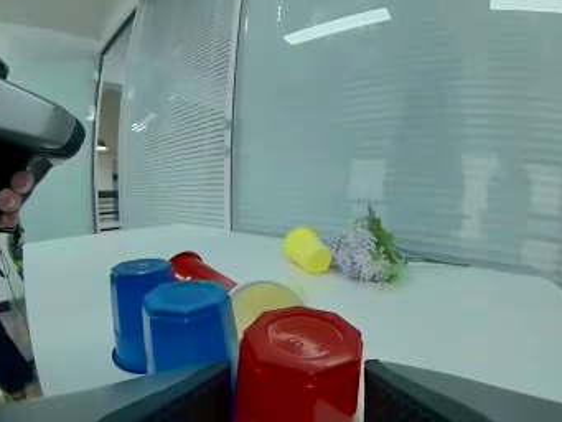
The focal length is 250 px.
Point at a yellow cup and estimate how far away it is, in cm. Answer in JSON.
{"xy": [305, 248], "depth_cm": 41.3}
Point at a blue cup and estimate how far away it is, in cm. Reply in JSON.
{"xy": [132, 279], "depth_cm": 15.2}
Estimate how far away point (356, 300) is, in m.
0.319
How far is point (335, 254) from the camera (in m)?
0.416
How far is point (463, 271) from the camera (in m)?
0.448
